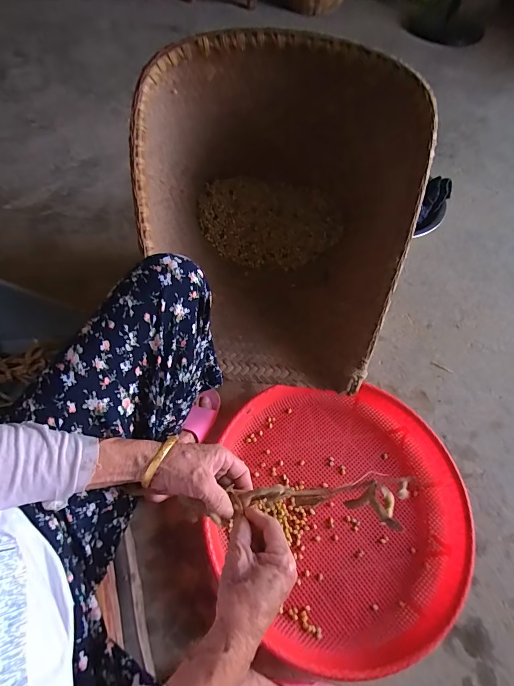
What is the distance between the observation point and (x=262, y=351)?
2.004 ft

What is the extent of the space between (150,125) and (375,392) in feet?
2.040

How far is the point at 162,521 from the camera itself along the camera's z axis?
2.033 feet

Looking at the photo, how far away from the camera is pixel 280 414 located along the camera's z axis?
721 millimetres

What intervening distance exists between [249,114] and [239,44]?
122 millimetres

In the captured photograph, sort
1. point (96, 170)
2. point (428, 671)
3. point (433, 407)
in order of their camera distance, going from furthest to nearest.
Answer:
point (96, 170) → point (433, 407) → point (428, 671)

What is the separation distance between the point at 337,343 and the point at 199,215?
1.259 feet

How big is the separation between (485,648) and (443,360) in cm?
52.4

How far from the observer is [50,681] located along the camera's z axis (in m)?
0.245

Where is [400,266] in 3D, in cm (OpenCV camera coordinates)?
(21.6, -11.5, 52.0)

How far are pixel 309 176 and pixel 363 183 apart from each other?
114mm

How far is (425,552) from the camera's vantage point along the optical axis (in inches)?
24.36

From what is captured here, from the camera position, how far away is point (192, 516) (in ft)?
2.046

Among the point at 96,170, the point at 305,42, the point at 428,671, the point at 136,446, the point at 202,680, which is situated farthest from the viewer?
the point at 96,170

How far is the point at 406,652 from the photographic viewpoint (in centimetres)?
51.6

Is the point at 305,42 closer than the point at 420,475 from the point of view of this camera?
Yes

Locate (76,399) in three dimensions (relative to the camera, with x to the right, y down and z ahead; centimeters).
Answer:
(-18.8, 5.9, 36.1)

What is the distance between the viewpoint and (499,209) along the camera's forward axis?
108.1 centimetres

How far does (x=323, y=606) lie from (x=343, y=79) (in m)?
0.839

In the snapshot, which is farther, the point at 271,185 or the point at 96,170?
the point at 96,170

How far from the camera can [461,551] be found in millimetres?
589

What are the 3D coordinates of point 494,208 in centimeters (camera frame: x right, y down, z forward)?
(74.1, -41.8, 108.0)

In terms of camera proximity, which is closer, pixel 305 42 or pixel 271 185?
pixel 305 42
